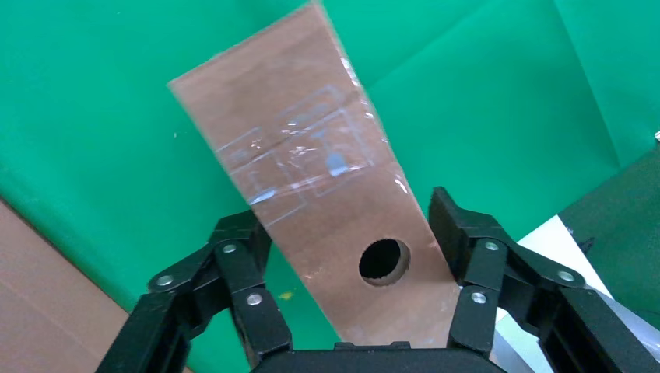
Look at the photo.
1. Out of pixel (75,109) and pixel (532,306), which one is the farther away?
pixel (75,109)
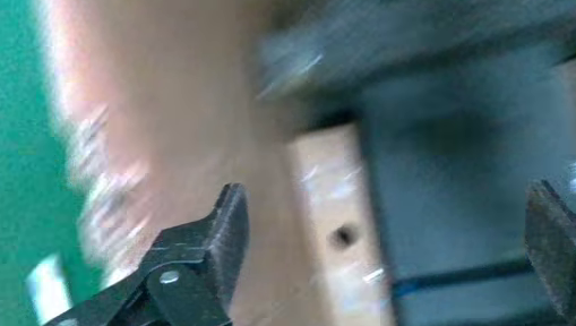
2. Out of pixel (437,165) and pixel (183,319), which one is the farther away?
pixel (437,165)
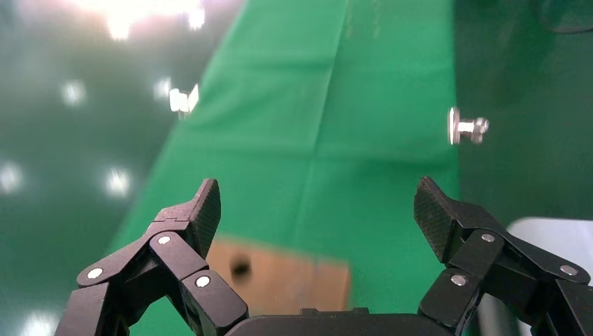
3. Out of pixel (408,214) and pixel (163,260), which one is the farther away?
pixel (408,214)
